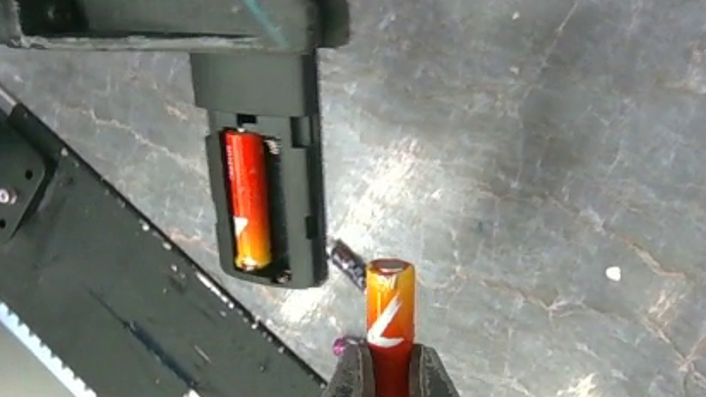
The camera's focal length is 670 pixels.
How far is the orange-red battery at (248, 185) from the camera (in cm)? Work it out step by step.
True size ~ 4.2 cm
Endpoints: (244, 132), (255, 269)
Size in the image = sqrt((255 - 244)**2 + (269 - 132)**2) = 137 px
Depth = focal length * true size / size in the image = 670 * 4.2 / 137 = 20.5 cm
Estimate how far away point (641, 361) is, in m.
0.33
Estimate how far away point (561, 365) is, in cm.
34.4
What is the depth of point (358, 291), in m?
0.37
